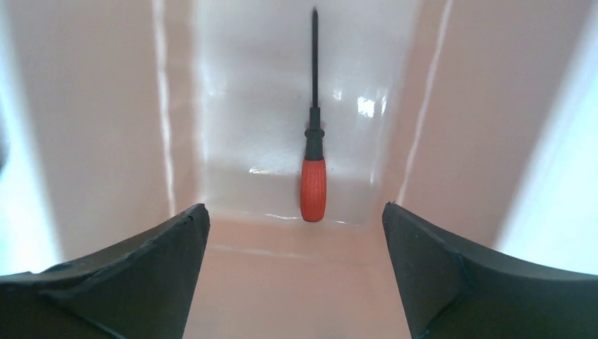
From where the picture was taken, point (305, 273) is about 24.0 centimeters away.
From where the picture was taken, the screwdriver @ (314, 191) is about 25.5 centimeters away.
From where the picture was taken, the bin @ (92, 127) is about 15.9 centimeters away.
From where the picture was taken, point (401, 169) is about 23.3 centimeters away.
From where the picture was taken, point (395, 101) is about 23.5 centimeters away.
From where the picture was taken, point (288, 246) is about 26.2 centimeters away.
